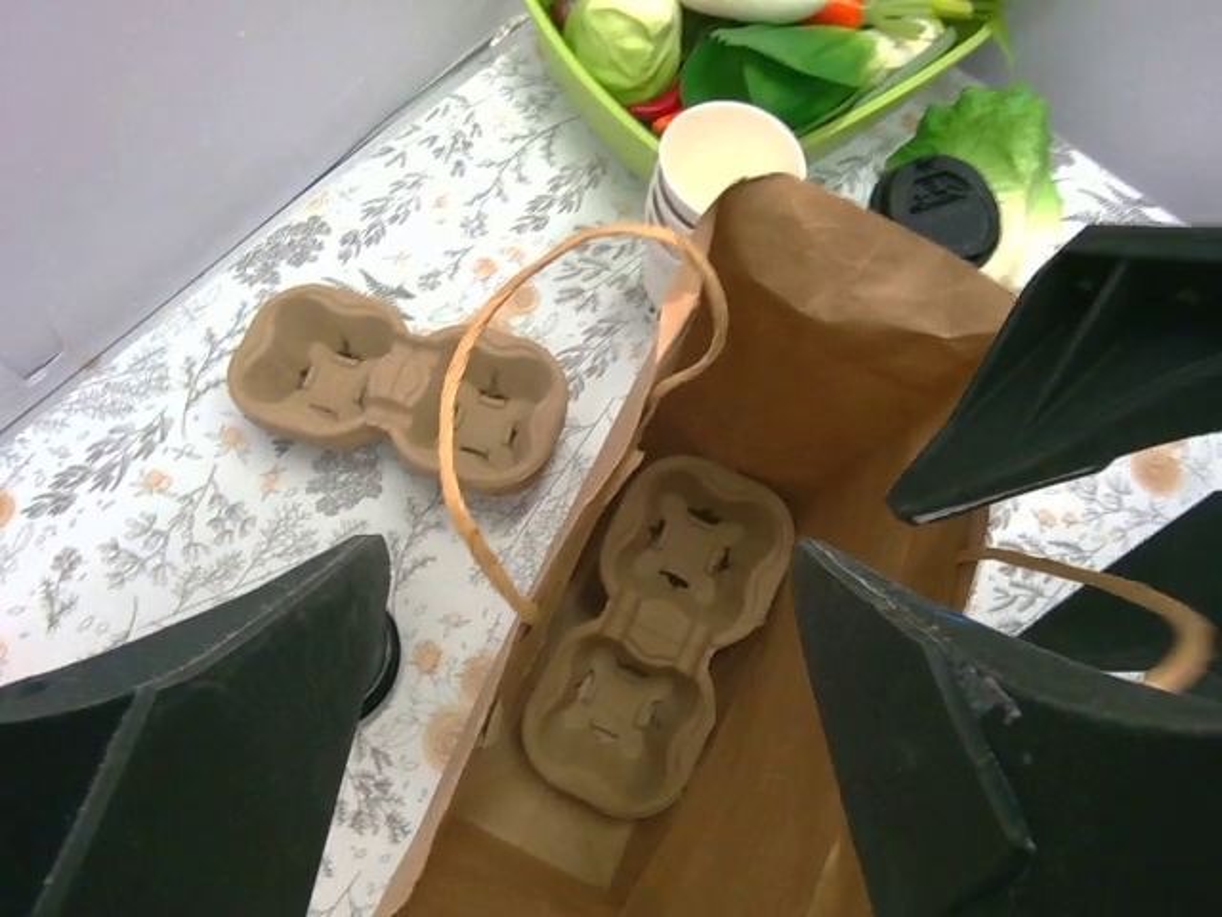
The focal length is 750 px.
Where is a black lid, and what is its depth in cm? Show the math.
Pixel: (936, 195)
Edge pixels: (890, 170), (999, 229)
Size in pixels = √((999 - 890)² + (229 - 170)²) = 124 px
Physical size ≈ 8.3 cm
Depth = focal length × physical size / size in pixels = 750 × 8.3 / 124 = 50.2 cm
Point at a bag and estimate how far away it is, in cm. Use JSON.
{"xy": [860, 333], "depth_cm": 28.9}
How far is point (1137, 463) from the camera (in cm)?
57.7
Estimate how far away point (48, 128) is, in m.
0.427
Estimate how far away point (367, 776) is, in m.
0.464
